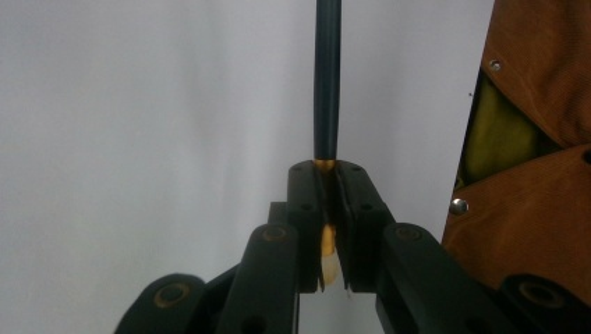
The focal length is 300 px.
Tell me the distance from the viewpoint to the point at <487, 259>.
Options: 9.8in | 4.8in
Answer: 9.8in
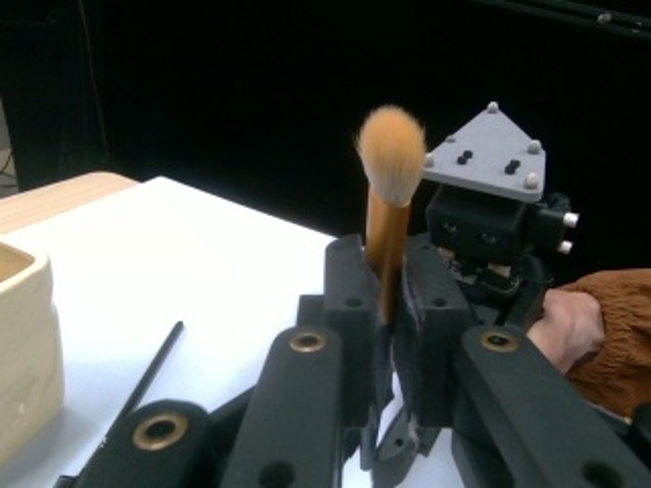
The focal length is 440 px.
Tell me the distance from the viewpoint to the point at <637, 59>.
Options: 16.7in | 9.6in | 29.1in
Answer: 29.1in
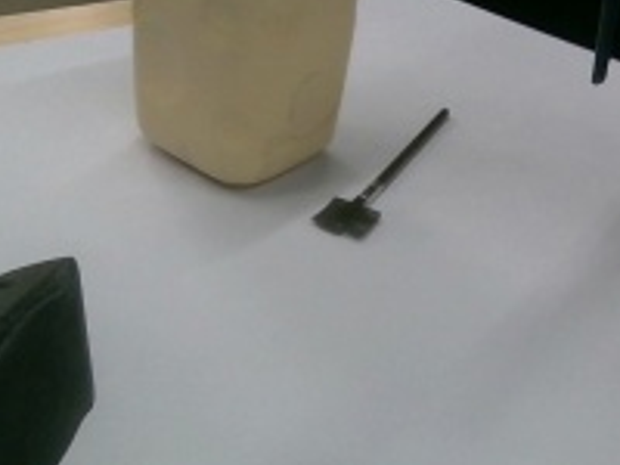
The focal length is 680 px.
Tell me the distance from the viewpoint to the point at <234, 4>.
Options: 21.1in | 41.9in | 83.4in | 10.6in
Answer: 10.6in
